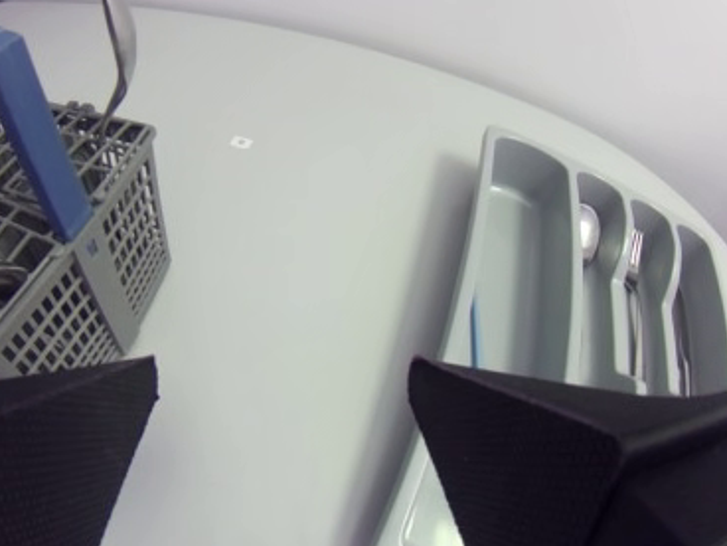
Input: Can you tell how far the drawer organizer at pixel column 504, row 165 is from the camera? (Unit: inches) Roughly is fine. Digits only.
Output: 16
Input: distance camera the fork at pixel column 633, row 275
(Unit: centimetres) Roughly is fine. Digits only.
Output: 39
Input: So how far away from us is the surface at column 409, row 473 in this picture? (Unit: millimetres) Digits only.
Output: 213
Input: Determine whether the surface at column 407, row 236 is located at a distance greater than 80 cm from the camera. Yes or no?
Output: no
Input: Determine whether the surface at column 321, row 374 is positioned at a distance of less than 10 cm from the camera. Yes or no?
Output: no
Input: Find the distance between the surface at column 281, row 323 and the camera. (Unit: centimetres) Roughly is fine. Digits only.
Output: 29
